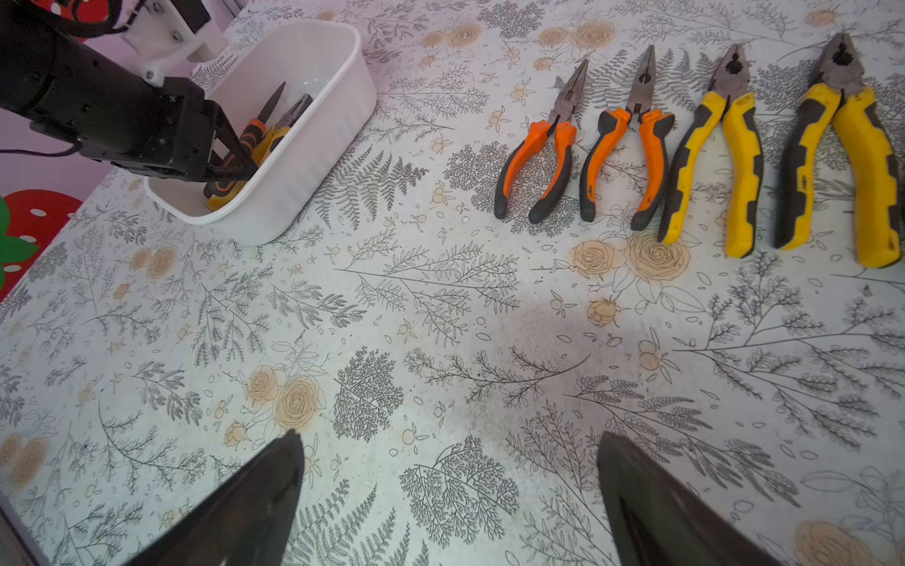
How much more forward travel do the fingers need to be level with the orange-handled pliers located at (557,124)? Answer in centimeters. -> 23.3 cm
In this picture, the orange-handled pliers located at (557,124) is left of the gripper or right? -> right
